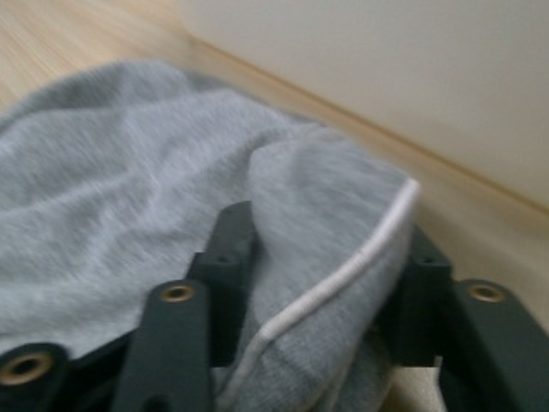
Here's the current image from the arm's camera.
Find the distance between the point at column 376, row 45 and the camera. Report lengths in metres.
0.118 m.
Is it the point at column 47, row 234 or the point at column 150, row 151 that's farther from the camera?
The point at column 150, row 151.
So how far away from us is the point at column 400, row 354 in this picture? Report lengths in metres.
0.076 m.
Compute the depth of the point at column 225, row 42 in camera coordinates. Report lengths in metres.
0.196 m.
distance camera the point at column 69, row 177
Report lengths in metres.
0.151 m.
